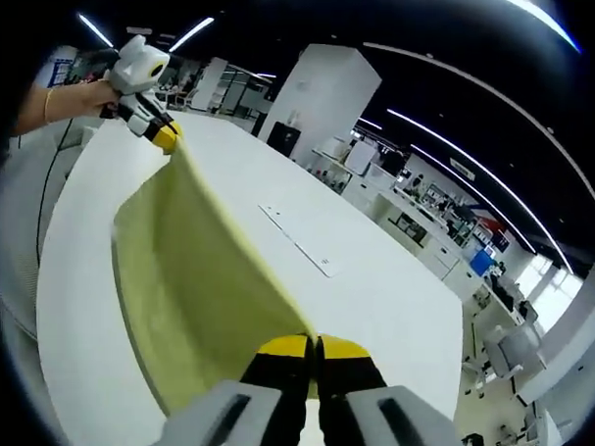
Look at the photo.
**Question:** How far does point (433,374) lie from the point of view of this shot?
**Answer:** Maybe 28.3 cm.

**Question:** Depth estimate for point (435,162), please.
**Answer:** Estimated at 523.0 cm.

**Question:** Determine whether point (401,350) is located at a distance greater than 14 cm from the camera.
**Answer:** Yes.

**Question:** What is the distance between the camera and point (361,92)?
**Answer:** Looks like 281.7 cm.

